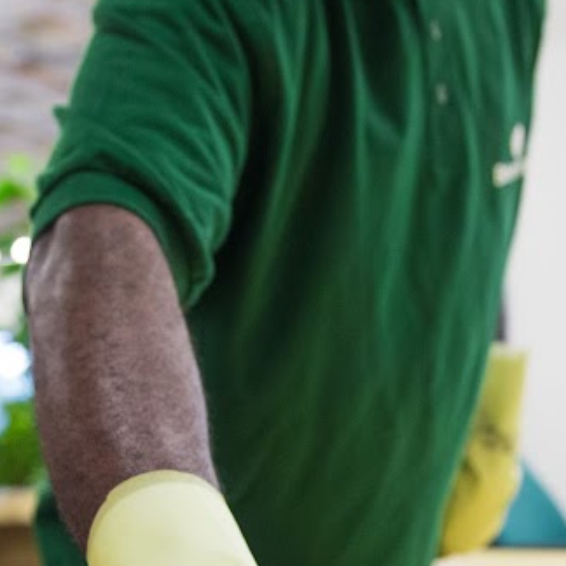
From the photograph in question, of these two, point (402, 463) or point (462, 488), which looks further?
point (462, 488)

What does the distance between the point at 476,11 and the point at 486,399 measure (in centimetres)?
41

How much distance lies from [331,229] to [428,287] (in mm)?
125

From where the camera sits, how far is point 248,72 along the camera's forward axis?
3.56ft

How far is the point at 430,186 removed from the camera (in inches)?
49.5

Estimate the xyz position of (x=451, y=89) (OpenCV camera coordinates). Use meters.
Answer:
(0.15, -0.17, 1.28)

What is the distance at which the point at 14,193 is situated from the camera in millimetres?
4686

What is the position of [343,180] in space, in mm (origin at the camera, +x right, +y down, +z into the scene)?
(50, -84, 1164)

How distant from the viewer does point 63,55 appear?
32.1 ft

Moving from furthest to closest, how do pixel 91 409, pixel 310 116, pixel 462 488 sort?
1. pixel 462 488
2. pixel 310 116
3. pixel 91 409

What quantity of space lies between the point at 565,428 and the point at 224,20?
5136mm

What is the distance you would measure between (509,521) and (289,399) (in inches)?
49.3

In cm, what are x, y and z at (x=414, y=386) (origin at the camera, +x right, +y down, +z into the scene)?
(12, 9, 122)

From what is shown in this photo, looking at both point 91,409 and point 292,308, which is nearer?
point 91,409

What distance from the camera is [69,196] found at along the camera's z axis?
92 cm

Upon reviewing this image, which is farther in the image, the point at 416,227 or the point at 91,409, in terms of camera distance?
the point at 416,227

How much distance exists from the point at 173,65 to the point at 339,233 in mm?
231

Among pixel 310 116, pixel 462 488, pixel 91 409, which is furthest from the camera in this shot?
pixel 462 488

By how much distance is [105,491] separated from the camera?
2.60ft

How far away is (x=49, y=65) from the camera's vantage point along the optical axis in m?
9.94

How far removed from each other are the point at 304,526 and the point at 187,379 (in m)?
0.37

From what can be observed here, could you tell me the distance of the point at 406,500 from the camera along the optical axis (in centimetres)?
123

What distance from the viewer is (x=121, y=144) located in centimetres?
93
